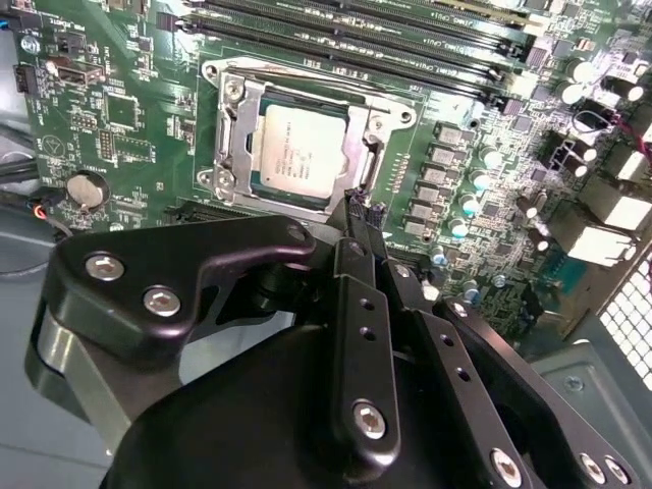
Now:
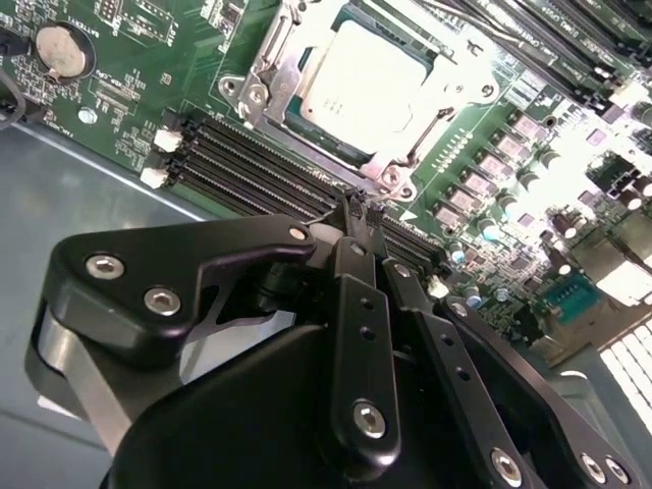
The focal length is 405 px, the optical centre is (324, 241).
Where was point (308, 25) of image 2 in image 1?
[242, 118]
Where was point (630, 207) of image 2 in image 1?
[578, 175]
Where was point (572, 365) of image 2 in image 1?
[579, 333]
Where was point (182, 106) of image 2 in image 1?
[178, 202]
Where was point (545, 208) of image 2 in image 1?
[505, 195]
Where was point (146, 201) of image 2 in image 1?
hidden
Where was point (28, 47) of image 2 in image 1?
[65, 194]
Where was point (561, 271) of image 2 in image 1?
[540, 248]
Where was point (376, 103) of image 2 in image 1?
[316, 157]
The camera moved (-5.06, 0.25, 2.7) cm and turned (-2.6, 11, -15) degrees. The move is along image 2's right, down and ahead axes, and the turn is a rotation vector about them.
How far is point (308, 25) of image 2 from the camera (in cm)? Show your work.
In image 1: (242, 118)
Lens distortion: small
Corrected for the turn = (242, 118) rotated by (2.6, -11, 15) degrees = (196, 62)
Shift in x = 196 − 308 = -112 px
Pixels from centre = 196 − 324 = -128 px
Depth = (focal length × move right − pixels from centre × move ahead) / shift = (405 × (-5.06) − (-128) × 2.7) / (-112) = (-2049.3 − (-345.6)) / (-112) = -1703.7 / (-112) = 15.2 cm
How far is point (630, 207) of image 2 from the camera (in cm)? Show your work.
In image 1: (578, 175)
Lens distortion: small
Corrected for the turn = (578, 175) rotated by (2.6, -11, 15) degrees = (491, 216)
Shift in x = 491 − 630 = -139 px
Pixels from centre = 491 − 324 = 167 px
Depth = (focal length × move right − pixels from centre × move ahead) / shift = (405 × (-5.06) − 167 × 2.7) / (-139) = (-2049.3 − 450.9) / (-139) = -2500.2 / (-139) = 18.0 cm
